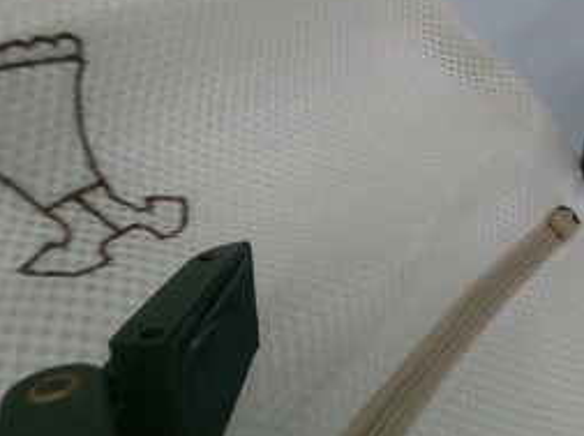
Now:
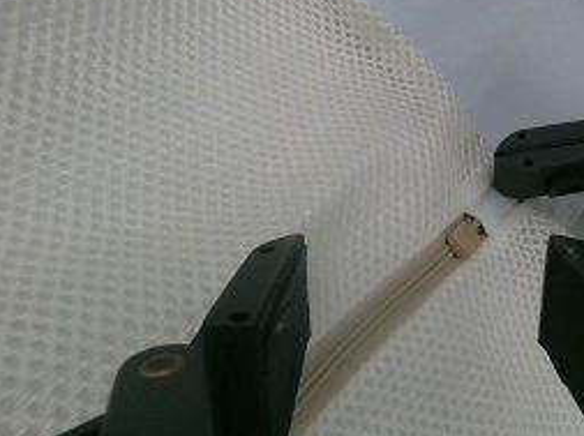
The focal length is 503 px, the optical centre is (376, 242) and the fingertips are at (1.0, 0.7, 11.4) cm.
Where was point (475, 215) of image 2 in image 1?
[569, 206]
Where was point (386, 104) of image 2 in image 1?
[495, 114]
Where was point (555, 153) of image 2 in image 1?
out of view
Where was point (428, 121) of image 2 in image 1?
[529, 126]
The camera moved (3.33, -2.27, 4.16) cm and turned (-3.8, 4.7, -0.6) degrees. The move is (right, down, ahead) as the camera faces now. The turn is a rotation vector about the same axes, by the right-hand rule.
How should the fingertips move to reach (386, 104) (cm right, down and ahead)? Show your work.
Match in image 1: (495, 114)
Lens distortion: small
With the camera's turn undone = (495, 114) rotated by (3.8, -4.7, 0.6) degrees = (455, 81)
Shift in x = 455 - 386 = 69 px
Pixels from centre = 455 - 376 = 79 px
Depth = (focal length · move right - pixels from centre · move ahead) / shift = (503 · 3.33 - 79 · 4.16) / 69 = (1674.99 - 328.64) / 69 = 1346.35 / 69 = 19.5 cm
Right of the camera = (x - centre x) · depth / focal length = (386 - 376) · 19.5 / 503 = 0.4 cm
Down from the camera = (y - centre y) · depth / focal length = (104 - 242) · 19.5 / 503 = -5.3 cm
Offset = (right, down, depth) - fingertips = (0.4, -5.3, 19.5) - (1.0, 0.7, 11.4) = (-0.6, -6.0, 8.1) cm
Is that point where the fingertips would close? no
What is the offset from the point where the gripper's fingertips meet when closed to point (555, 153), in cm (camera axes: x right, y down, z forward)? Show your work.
Match in image 1: out of view, so can't triangulate
Depth by eye ≈ 18.4 cm
Right of the camera = (x - centre x) · depth / focal length = (555 - 376) · 18.4 / 503 = 6.5 cm
Down from the camera = (y - centre y) · depth / focal length = (153 - 242) · 18.4 / 503 = -3.3 cm
Offset = (right, down, depth) - fingertips = (6.5, -3.3, 18.4) - (1.0, 0.7, 11.4) = (5.5, -4.0, 7.0) cm
Is that point where the fingertips would close? no
